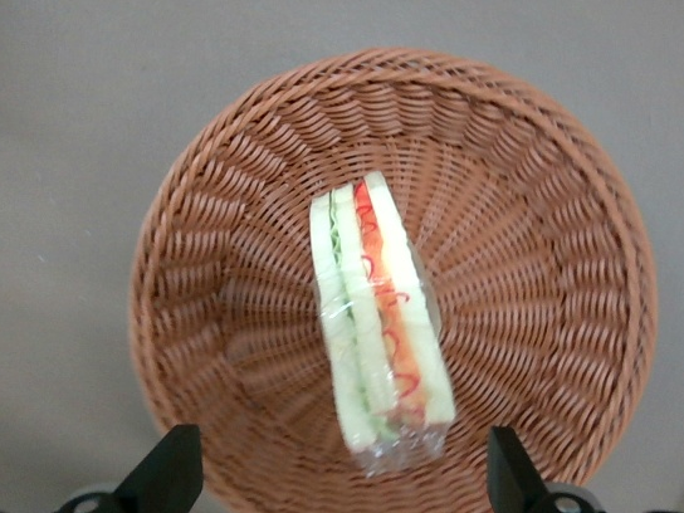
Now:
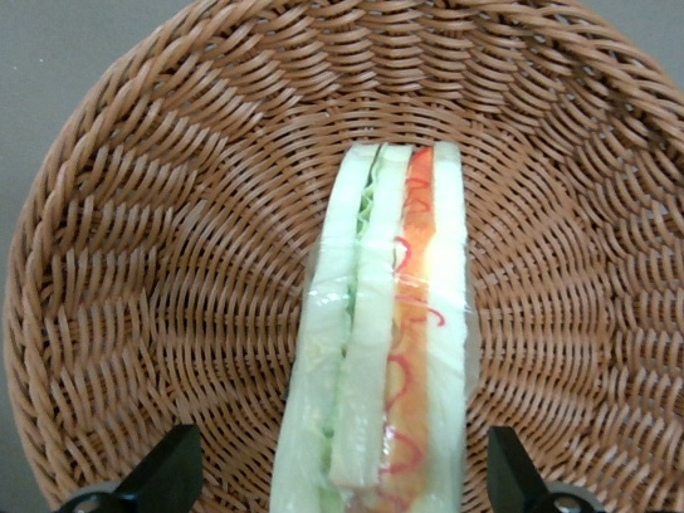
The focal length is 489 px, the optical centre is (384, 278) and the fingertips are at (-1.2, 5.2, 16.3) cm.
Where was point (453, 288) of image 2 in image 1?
[408, 274]
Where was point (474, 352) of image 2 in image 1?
[434, 308]
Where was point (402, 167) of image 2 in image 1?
[350, 203]
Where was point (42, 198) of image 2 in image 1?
[139, 280]
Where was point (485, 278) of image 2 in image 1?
[440, 248]
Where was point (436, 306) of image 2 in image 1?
[401, 289]
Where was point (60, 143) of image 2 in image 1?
[142, 243]
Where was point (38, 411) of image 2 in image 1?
[168, 413]
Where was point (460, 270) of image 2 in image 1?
[410, 260]
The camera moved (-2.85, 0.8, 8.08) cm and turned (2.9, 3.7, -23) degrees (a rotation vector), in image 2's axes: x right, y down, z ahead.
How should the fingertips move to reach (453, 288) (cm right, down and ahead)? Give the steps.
Same point in image 1: (408, 274)
Lens distortion: small
Corrected for the turn = (408, 274) rotated by (-2.9, -3.7, 23) degrees = (372, 302)
Shift in x = 372 - 453 = -81 px
Pixels from centre = 372 - 384 = -12 px
Depth = (focal length × move right - pixels from centre × move ahead) / shift = (489 × (-2.85) - (-12) × 8.08) / (-81) = (-1393.65 - (-96.96)) / (-81) = -1296.69 / (-81) = 16.0 cm
Right of the camera = (x - centre x) × depth / focal length = (453 - 384) × 16.0 / 489 = 2.3 cm
Down from the camera = (y - centre y) × depth / focal length = (288 - 278) × 16.0 / 489 = 0.3 cm
From the fingertips = (right, down, depth) - fingertips = (2.3, 0.3, 16.0) - (-1.2, 5.2, 16.3) = (3.5, -4.9, -0.3) cm
If I closed now, would that point be between the fingertips? no
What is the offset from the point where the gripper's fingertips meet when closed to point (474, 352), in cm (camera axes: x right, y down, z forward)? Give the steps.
Same point in image 1: (434, 308)
Lens distortion: small
Corrected for the turn = (434, 308) rotated by (-2.9, -3.7, 23) degrees = (383, 343)
Shift in x = 383 - 474 = -91 px
Pixels from centre = 383 - 384 = -1 px
Depth = (focal length × move right - pixels from centre × move ahead) / shift = (489 × (-2.85) - (-1) × 8.08) / (-91) = (-1393.65 - (-8.08)) / (-91) = -1385.57 / (-91) = 15.2 cm
Right of the camera = (x - centre x) × depth / focal length = (474 - 384) × 15.2 / 489 = 2.8 cm
Down from the camera = (y - centre y) × depth / focal length = (352 - 278) × 15.2 / 489 = 2.3 cm
From the fingertips = (right, down, depth) - fingertips = (2.8, 2.3, 15.2) - (-1.2, 5.2, 16.3) = (4.0, -2.9, -1.1) cm
If I closed now, would that point be between the fingertips? no
